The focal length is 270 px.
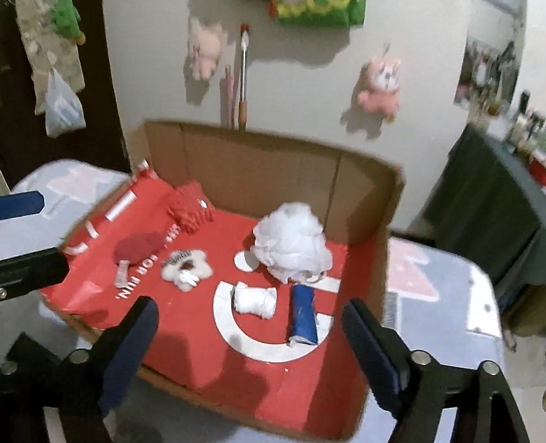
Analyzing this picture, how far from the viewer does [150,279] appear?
306 millimetres

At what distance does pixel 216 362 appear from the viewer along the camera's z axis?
23.9cm

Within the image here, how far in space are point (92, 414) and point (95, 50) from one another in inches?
64.34

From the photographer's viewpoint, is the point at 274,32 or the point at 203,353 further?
the point at 274,32

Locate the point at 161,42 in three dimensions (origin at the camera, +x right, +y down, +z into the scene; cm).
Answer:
(-51.8, -88.5, 104.2)

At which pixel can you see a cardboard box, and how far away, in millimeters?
[273,158], 327 millimeters

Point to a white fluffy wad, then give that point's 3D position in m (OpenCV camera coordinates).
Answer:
(290, 242), at (0.019, 0.022, 0.293)

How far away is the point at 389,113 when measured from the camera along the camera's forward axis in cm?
93.6

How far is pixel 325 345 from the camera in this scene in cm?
26.2

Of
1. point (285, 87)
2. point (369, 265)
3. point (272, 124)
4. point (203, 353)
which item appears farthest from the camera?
point (272, 124)

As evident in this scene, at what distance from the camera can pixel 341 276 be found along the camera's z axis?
333 mm

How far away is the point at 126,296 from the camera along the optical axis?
0.283 m

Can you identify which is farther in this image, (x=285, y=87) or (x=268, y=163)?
(x=285, y=87)

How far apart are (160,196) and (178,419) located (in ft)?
1.014

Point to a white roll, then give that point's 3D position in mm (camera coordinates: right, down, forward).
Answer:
(255, 302), at (-17, 84, 276)

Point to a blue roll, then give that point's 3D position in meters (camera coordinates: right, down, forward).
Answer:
(304, 315), at (0.033, 0.096, 0.269)

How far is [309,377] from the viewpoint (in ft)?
0.767

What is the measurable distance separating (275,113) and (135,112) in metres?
0.843

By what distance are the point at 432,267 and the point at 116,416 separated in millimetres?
435

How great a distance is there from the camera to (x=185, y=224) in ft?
1.151

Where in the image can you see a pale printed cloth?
[450, 299]

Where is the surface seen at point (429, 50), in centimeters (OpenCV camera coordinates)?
(62.8, -66.3, 77.8)

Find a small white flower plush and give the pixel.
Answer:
[186,269]
